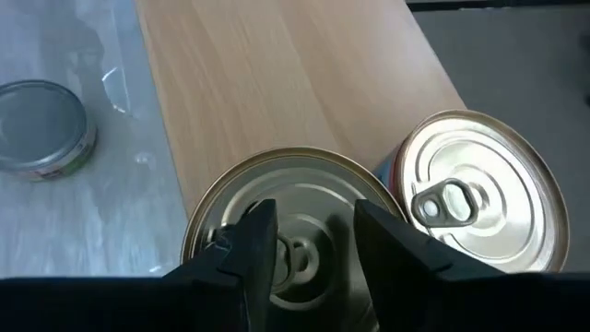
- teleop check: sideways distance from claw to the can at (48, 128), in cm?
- Left 21.9 cm
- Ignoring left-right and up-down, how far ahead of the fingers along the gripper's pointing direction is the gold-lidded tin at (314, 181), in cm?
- 1.7 cm
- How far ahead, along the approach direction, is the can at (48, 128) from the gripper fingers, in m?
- 0.150 m
